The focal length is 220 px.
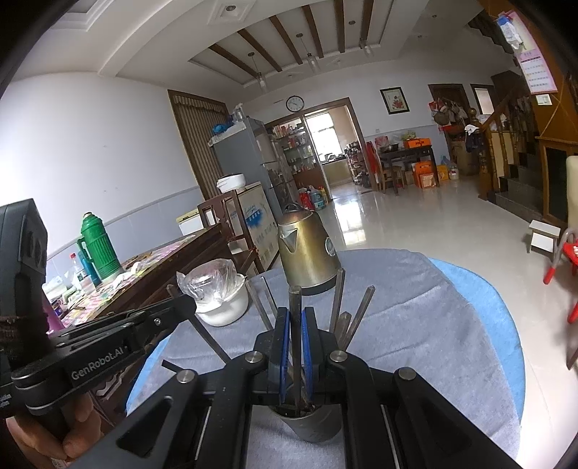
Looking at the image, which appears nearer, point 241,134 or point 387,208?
point 241,134

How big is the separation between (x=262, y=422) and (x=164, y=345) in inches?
17.12

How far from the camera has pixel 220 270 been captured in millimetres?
548

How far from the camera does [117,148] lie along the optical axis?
1329 millimetres

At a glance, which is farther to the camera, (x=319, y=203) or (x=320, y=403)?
(x=319, y=203)

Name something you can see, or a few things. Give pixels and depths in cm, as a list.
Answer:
- grey metal cup [314,424]: 19.8 cm
- brass kettle [307,248]: 54.2 cm

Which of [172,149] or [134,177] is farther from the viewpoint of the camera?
[172,149]

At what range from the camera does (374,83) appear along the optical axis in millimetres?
3200

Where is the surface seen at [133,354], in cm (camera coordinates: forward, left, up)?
(7.6, 7.4, -4.6)

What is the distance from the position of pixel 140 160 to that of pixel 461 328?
239.3cm

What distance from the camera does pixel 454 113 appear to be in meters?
3.009

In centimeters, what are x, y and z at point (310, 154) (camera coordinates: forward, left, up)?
(426.5, -37.8, 208.4)

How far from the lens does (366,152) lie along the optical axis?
3876 millimetres

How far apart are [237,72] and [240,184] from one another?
2087 millimetres

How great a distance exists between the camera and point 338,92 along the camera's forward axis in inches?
136.55

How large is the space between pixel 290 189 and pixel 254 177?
1050 mm

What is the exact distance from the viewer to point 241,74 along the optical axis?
2.632 meters

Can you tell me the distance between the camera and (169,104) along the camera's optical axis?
77.85 inches
